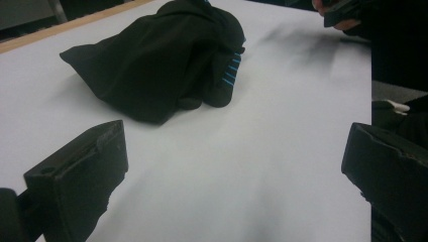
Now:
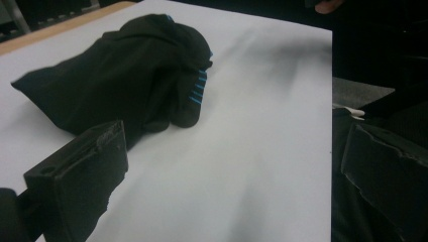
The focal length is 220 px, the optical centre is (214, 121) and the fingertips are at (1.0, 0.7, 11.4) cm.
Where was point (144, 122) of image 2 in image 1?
[179, 96]
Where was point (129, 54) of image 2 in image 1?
[168, 30]
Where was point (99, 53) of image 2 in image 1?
[139, 29]
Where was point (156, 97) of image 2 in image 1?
[192, 73]
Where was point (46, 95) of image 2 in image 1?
[90, 67]
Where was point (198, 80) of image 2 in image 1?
[232, 61]
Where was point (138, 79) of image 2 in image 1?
[176, 53]
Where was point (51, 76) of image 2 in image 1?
[94, 50]
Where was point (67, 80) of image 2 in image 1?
[108, 53]
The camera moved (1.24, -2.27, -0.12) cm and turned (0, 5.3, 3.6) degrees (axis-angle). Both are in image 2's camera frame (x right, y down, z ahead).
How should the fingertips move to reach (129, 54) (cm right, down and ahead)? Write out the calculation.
Same point in image 1: (168, 30)
Lens distortion: small
Corrected for the turn = (168, 30) rotated by (0, -5.3, -3.6) degrees = (140, 31)
Disparity in y = 31 − 54 = -23 px
Pixels from centre = 31 − 121 = -90 px
Depth = (focal length × move down − pixels from centre × move ahead) ÷ disparity = (220 × (-2.27) − (-90) × (-0.12)) ÷ (-23) = (-499.4 − 10.8) ÷ (-23) = -510.2 ÷ (-23) = 22.2 cm
Right of the camera = (x − centre x) × depth ÷ focal length = (129 − 214) × 22.2 ÷ 220 = -8.6 cm
Down from the camera = (y − centre y) × depth ÷ focal length = (54 − 121) × 22.2 ÷ 220 = -6.8 cm
From the fingertips = (right, down, depth) − fingertips = (-8.6, -6.8, 22.2) − (1.0, 0.7, 11.4) = (-9.6, -7.5, 10.8) cm
Between the fingers? no
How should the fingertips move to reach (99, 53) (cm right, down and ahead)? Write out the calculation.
Same point in image 1: (139, 29)
Lens distortion: small
Corrected for the turn = (139, 29) rotated by (0, -5.3, -3.6) degrees = (110, 31)
Disparity in y = 31 − 53 = -22 px
Pixels from centre = 31 − 121 = -90 px
Depth = (focal length × move down − pixels from centre × move ahead) ÷ disparity = (220 × (-2.27) − (-90) × (-0.12)) ÷ (-22) = (-499.4 − 10.8) ÷ (-22) = -510.2 ÷ (-22) = 23.2 cm
Right of the camera = (x − centre x) × depth ÷ focal length = (99 − 214) × 23.2 ÷ 220 = -12.1 cm
Down from the camera = (y − centre y) × depth ÷ focal length = (53 − 121) × 23.2 ÷ 220 = -7.2 cm
From the fingertips = (right, down, depth) − fingertips = (-12.1, -7.2, 23.2) − (1.0, 0.7, 11.4) = (-13.1, -7.9, 11.8) cm
Between the fingers? no
